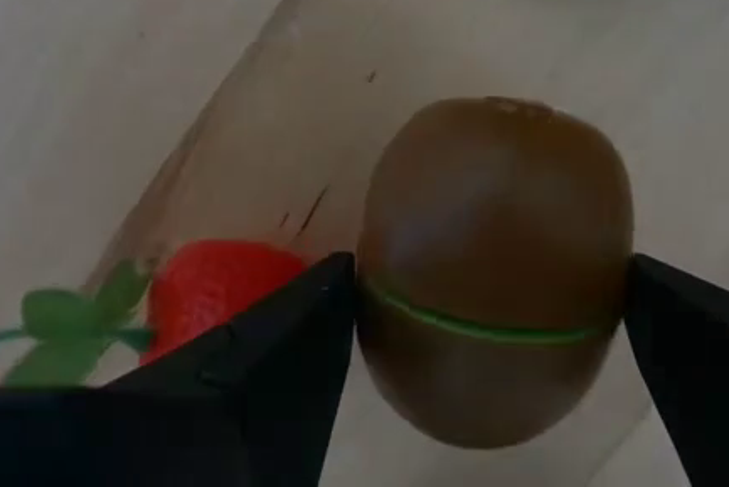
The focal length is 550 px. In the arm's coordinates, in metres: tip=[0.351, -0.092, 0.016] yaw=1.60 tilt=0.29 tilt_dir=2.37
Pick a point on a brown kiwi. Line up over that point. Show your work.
Brown kiwi: at (497, 285)
Spot straight below the gripper: (490, 284)
Offset right in the picture ≈ -0.005 m
Offset up in the picture ≈ 0.006 m
Picture right, in the arm's axes = (cos(yaw), sin(yaw)) = (cos(1.60), sin(1.60)) = (-0.029, 1.000)
Picture up, in the arm's axes = (-sin(yaw), cos(yaw)) = (-1.000, -0.029)
Move = offset right × picture right + offset up × picture up = -0.005 × (-0.029, 1.000) + 0.006 × (-1.000, -0.029) = (-0.006, -0.005) m
New position = tip + move = (0.351, -0.092) + (-0.006, -0.005) = (0.345, -0.097) m
Distance to move = √((-0.006)² + (-0.005)²) = 0.008 m
Lined up to begin with (within 0.02 m)? 0.008 < 0.02, so yes
